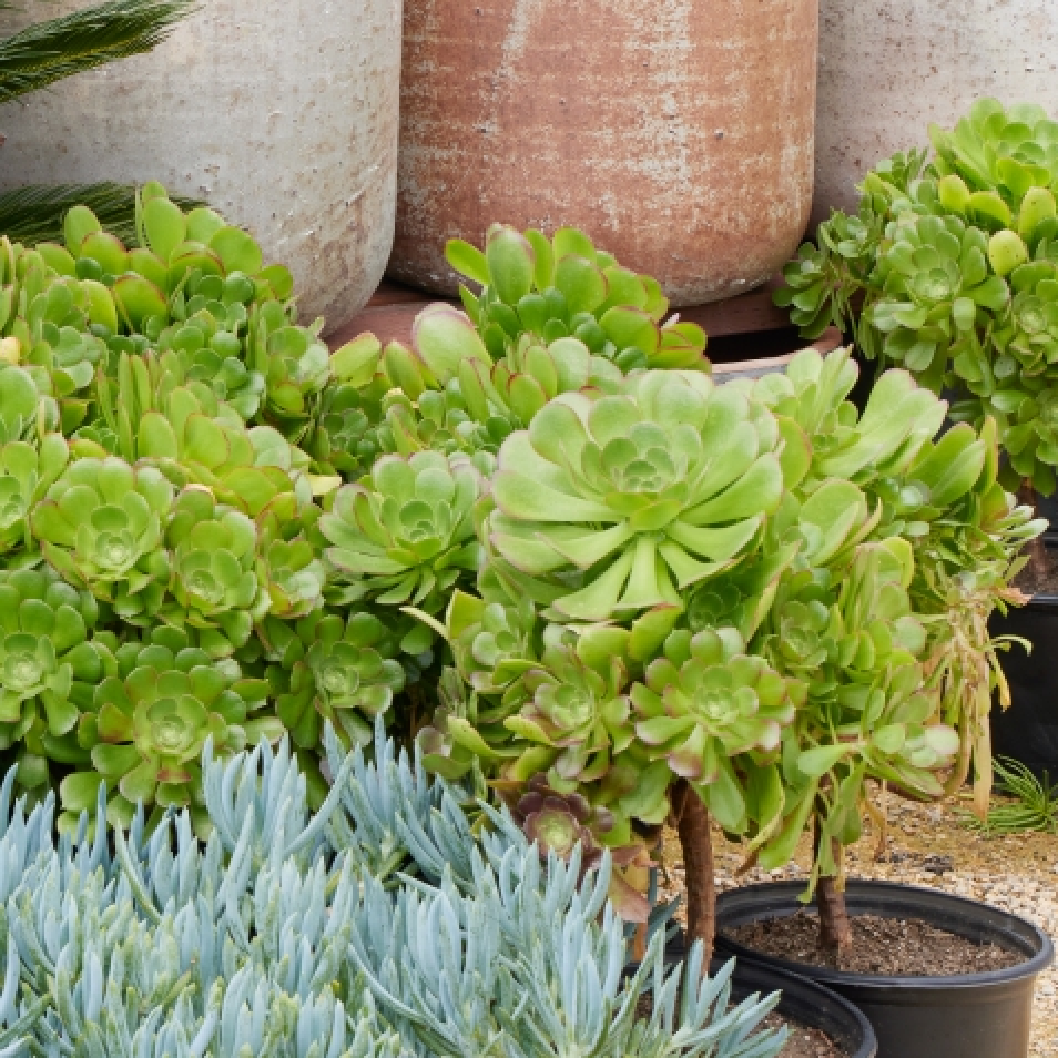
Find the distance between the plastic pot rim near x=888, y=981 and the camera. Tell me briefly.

The camera is 7 ft from the plastic pot rim near x=888, y=981.

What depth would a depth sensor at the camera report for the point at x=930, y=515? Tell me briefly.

It's roughly 7 ft from the lens.

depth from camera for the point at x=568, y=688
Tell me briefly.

Its depth is about 6 ft.

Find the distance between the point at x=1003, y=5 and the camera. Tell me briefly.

Somewhere near 11 ft.

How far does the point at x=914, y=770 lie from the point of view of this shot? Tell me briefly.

Looks like 6 ft.

